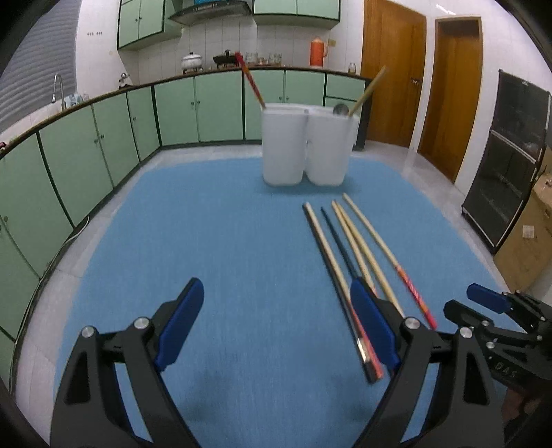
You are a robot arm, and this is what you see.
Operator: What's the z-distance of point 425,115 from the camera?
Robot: 77.0 in.
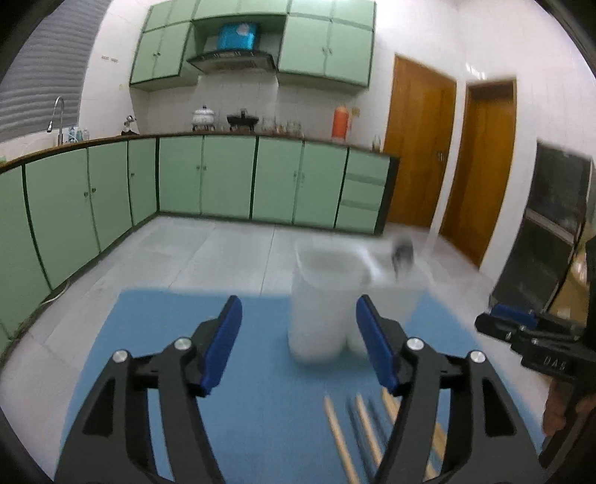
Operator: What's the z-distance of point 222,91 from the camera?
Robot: 75.2 in.
